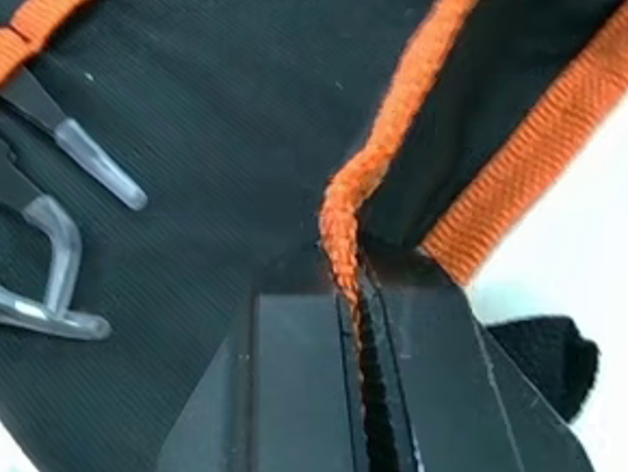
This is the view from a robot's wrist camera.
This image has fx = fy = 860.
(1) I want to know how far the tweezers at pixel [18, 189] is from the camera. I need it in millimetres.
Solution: ~139 mm
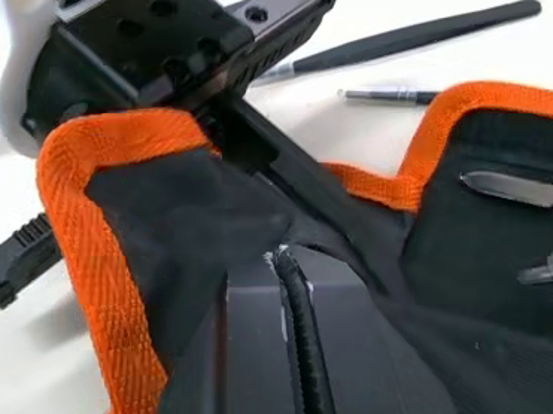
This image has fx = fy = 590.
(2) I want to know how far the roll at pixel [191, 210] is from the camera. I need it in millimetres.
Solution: ~120 mm
